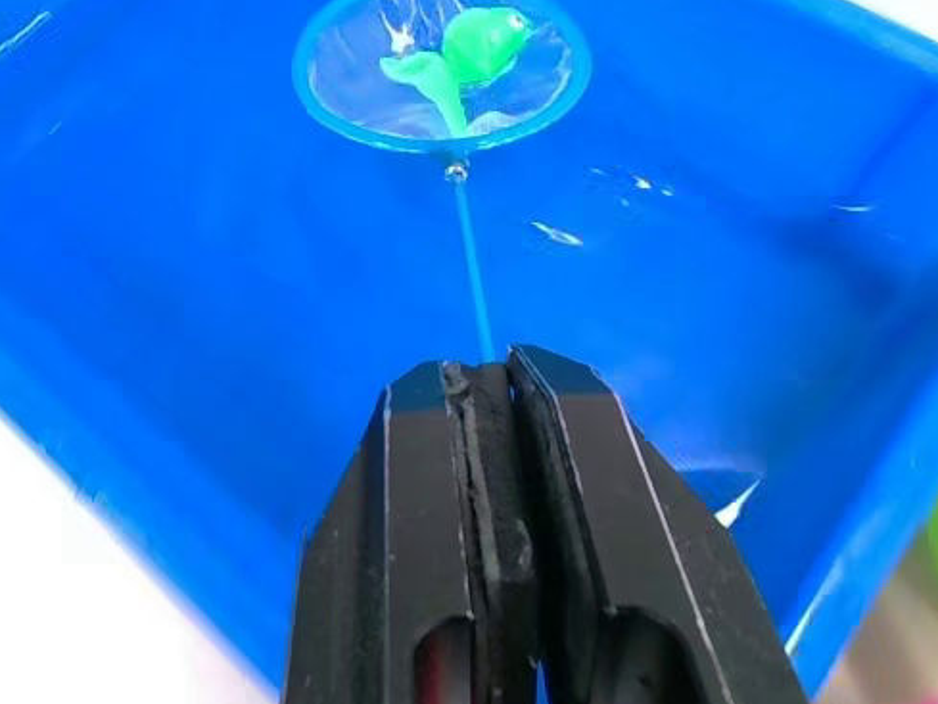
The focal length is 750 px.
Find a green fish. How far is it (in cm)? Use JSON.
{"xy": [482, 37], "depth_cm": 18.9}
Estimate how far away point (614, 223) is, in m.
0.21
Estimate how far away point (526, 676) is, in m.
0.06
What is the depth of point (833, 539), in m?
0.12
